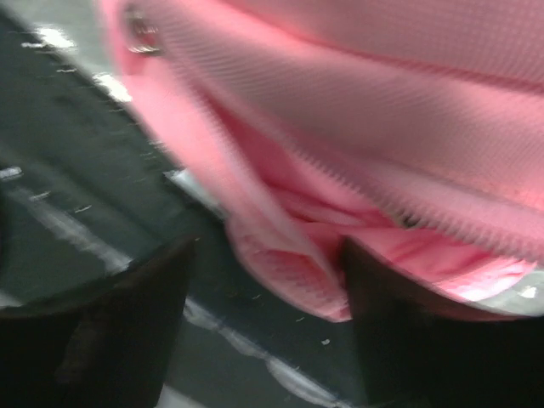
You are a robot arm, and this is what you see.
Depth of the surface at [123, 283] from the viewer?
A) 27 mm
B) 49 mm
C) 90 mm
C
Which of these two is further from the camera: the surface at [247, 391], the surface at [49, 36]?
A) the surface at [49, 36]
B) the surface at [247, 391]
B
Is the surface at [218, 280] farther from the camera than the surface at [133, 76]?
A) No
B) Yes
B
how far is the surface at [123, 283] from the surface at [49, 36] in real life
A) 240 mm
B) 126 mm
B
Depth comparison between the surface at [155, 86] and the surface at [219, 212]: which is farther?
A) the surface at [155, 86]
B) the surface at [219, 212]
B
